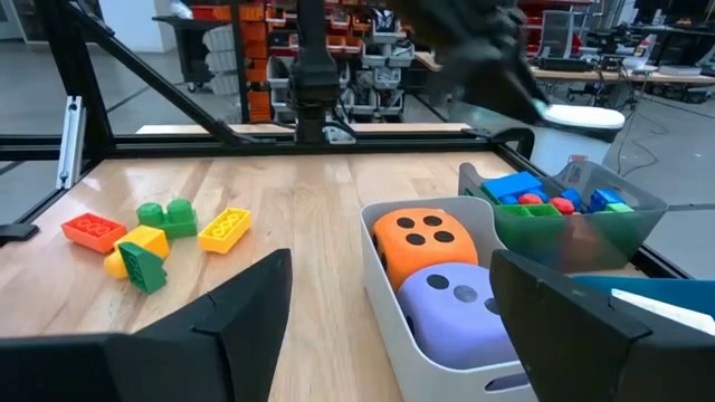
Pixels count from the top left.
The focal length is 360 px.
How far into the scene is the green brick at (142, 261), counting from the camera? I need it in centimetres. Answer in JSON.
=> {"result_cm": 33.8}
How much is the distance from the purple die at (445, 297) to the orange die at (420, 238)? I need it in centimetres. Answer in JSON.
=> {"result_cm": 7.0}
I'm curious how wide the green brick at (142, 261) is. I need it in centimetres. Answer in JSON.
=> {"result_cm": 3.4}
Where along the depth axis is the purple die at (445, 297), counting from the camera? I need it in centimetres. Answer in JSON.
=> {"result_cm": 24.7}
